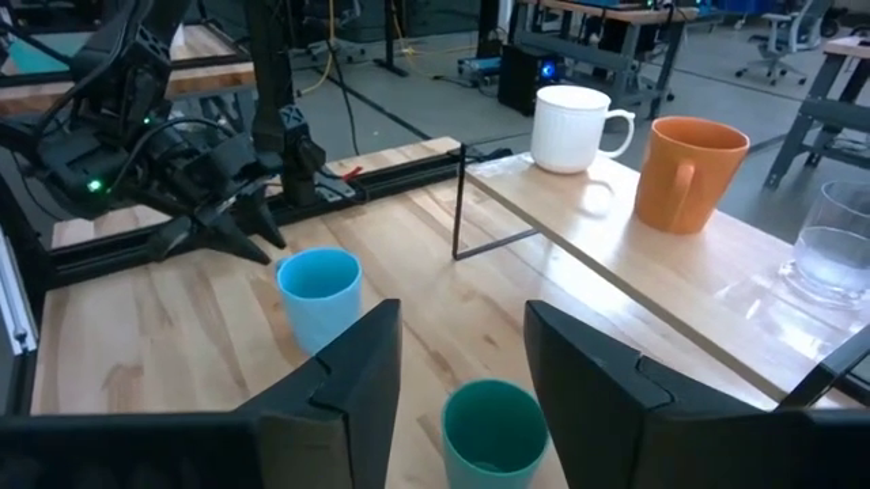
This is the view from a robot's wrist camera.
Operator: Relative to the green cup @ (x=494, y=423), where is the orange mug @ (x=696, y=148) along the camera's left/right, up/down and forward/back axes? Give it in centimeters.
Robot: 18.5 right, 23.1 up, 3.1 forward
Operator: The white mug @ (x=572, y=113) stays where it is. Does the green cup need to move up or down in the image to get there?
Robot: up
